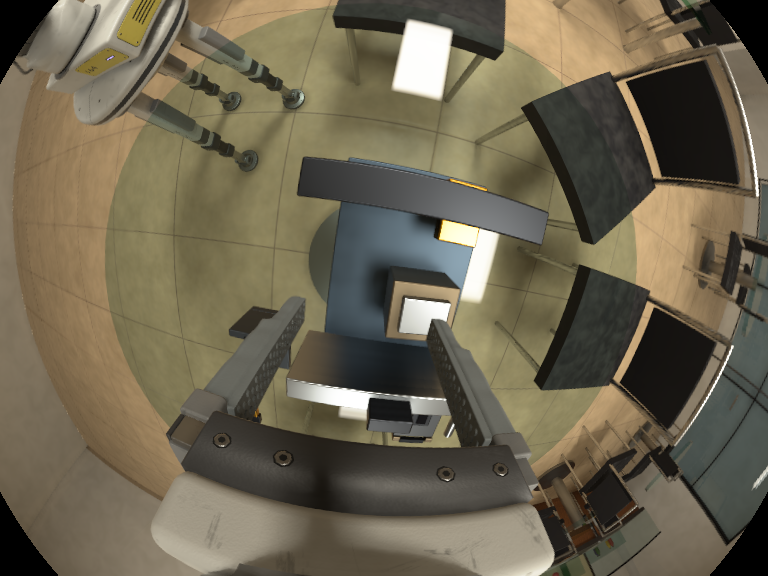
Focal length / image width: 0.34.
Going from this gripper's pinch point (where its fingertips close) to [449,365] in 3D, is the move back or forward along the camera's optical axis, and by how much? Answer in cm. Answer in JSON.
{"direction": "back", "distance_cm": 4.7}

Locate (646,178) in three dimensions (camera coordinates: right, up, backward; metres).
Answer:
(0.902, 0.376, -0.515)

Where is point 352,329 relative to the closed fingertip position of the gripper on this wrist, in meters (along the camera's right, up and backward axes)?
(-0.028, -0.031, -0.154)

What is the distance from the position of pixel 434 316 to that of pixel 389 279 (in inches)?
2.67

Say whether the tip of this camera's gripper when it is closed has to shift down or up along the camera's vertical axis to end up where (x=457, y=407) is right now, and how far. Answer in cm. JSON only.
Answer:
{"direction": "down", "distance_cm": 3.0}

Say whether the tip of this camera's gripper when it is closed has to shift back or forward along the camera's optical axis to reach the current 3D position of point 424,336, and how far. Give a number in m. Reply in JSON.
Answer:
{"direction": "forward", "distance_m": 0.090}

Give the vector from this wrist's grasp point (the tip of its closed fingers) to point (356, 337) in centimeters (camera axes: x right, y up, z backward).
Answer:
(-2.4, -4.2, -15.7)

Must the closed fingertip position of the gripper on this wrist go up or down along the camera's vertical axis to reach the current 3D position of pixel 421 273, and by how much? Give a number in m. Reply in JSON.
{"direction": "up", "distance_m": 0.036}

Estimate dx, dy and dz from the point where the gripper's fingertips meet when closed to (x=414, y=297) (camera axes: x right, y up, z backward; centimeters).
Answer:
(3.8, 1.2, -7.1)

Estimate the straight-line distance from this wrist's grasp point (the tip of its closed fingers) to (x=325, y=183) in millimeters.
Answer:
99

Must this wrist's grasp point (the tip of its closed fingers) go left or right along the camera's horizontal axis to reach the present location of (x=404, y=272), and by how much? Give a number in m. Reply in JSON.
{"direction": "right", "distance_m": 0.032}

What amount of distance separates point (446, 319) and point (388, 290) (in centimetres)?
7.0

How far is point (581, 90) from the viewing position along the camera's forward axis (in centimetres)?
44.2

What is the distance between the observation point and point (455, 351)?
0.128 metres

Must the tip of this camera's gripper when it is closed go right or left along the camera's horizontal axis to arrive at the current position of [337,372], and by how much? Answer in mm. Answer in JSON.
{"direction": "left", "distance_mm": 35}

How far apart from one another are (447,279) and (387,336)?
86 millimetres

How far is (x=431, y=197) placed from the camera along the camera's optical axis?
0.177 m

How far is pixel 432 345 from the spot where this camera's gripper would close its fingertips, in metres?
0.044

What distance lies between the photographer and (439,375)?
0.432ft

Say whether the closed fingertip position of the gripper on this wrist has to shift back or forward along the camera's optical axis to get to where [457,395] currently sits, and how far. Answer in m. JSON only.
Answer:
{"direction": "back", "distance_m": 0.063}
